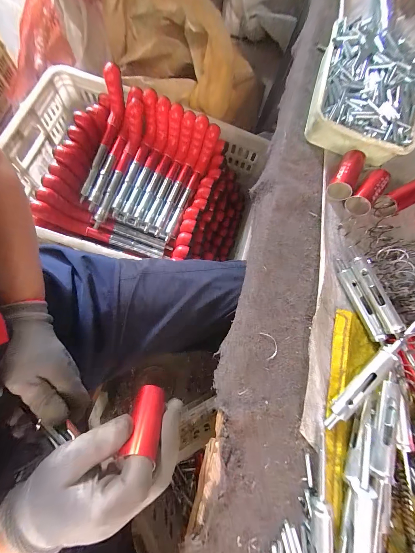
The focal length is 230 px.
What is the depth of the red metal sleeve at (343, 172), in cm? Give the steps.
Edges: (359, 151), (334, 200)
True span: about 7.3 cm
Apparent span = sqrt((359 - 334)^2 + (200 - 151)^2) = 55 px
Distance from the camera = focal length * true span / apparent span = 230 * 7.3 / 55 = 30.5 cm
